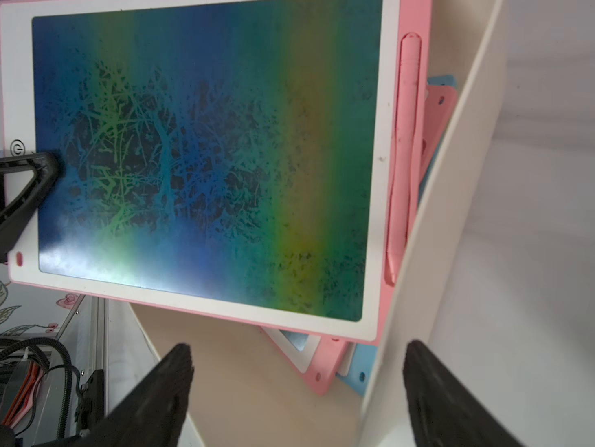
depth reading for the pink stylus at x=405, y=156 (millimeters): 131
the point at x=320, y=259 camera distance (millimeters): 145
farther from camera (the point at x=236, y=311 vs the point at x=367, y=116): point at x=236, y=311
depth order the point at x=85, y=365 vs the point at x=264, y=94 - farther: point at x=85, y=365
